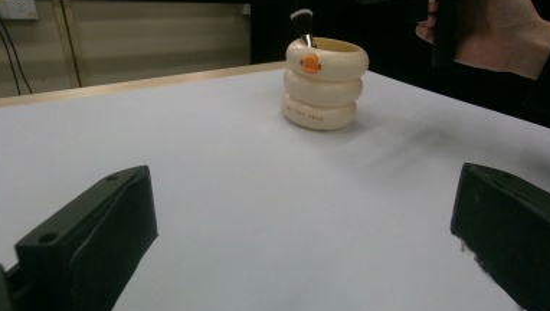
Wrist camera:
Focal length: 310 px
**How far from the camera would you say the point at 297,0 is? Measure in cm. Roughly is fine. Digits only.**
154

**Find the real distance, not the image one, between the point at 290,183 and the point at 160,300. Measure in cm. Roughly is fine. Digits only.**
15

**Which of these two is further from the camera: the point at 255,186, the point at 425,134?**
point at 425,134

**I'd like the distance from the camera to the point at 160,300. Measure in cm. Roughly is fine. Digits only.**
18

